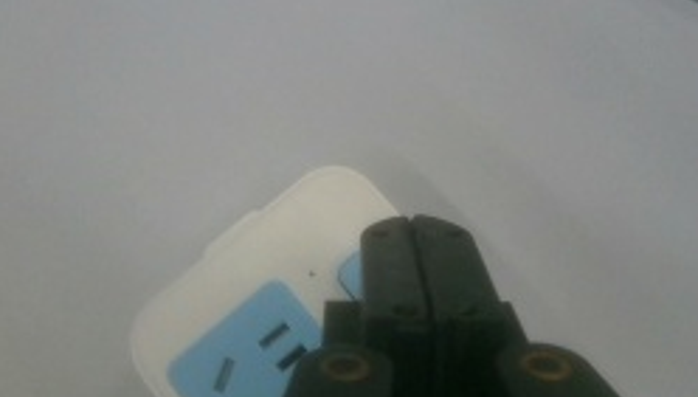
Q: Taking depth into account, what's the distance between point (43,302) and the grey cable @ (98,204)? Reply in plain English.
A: The camera can't see the grey cable from here.
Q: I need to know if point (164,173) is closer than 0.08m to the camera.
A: nope
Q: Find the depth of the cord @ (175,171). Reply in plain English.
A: The camera can't see the cord from here.
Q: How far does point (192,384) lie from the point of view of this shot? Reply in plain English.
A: The distance from the camera to point (192,384) is 0.138m.
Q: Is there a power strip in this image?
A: yep
